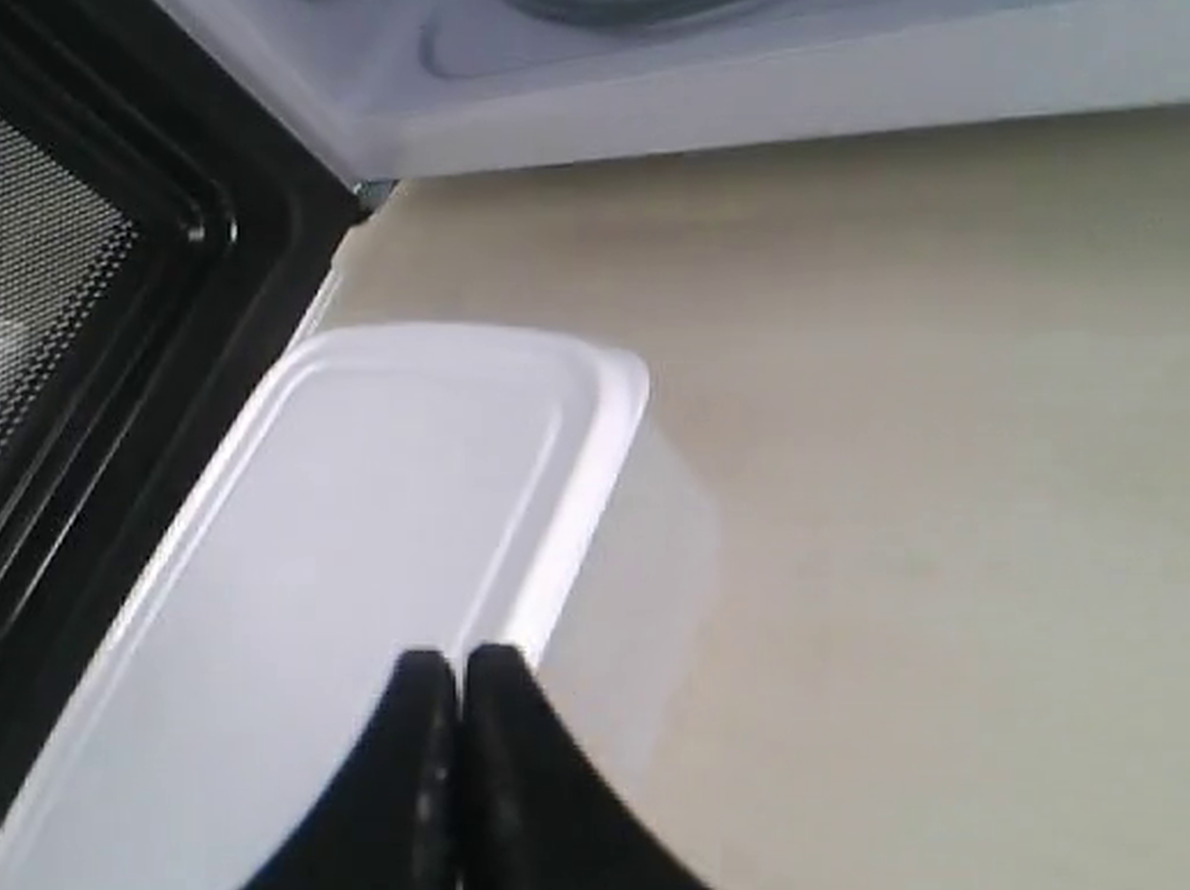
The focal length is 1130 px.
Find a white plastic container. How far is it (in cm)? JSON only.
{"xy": [440, 486], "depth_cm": 26.1}
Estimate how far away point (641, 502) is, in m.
0.256
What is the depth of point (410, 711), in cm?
9.9
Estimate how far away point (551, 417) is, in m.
0.250
